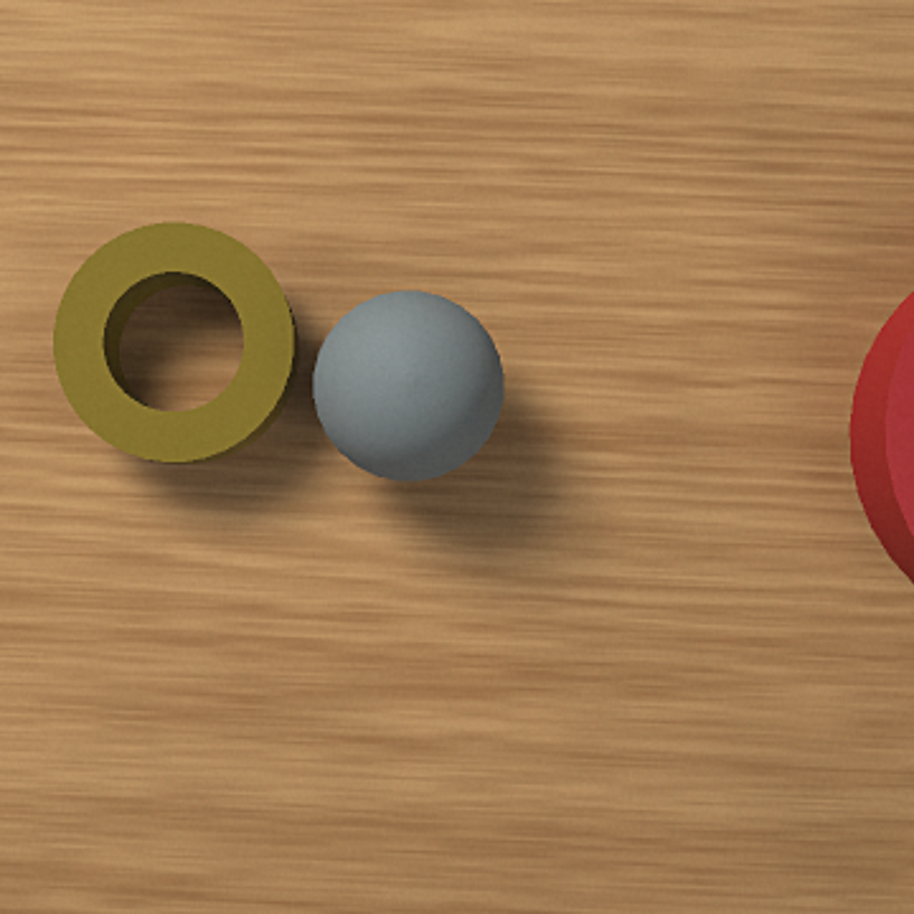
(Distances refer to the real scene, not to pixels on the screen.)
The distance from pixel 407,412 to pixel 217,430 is 4.8 cm.
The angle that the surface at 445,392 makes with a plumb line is 67°.
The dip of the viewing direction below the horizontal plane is 86°.
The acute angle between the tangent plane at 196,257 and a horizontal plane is 0°.
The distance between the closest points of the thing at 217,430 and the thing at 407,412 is 0.6 cm.
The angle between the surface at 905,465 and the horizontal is 1°.
